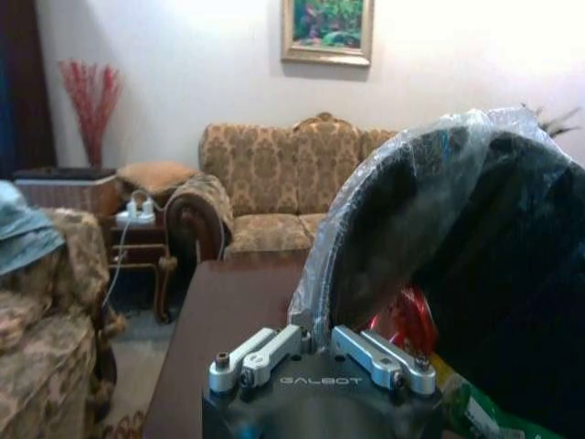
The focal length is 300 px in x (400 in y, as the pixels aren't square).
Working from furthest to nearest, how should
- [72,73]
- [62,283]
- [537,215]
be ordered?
[72,73], [62,283], [537,215]

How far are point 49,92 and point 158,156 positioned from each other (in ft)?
2.807

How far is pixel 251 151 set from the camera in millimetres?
2335

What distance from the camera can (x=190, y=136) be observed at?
253.2cm

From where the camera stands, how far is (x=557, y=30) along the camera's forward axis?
2.910 m

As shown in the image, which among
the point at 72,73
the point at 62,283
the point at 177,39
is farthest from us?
the point at 177,39

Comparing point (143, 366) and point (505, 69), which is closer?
point (143, 366)

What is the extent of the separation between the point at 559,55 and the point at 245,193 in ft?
10.771

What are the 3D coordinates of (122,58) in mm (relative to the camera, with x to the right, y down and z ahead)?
(-1383, -975, 2358)

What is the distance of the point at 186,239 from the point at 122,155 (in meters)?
1.166

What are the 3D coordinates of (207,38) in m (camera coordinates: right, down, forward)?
(-0.728, -1.128, 2.434)

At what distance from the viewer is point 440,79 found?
2804 mm

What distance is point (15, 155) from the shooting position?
200.9 centimetres

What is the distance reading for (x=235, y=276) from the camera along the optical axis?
4.067 ft

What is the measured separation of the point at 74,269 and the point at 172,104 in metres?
1.625

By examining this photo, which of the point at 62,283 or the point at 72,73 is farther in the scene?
the point at 72,73

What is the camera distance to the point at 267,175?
2353 mm

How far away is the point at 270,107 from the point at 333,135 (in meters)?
0.595

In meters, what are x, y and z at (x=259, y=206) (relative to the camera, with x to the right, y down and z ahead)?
(-0.287, -0.095, 2.332)

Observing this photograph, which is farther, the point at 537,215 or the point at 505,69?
the point at 505,69

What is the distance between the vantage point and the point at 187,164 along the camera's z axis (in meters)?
2.561

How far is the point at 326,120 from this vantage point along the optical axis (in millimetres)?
2576

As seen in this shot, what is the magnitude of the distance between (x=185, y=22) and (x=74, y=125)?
1.086 m
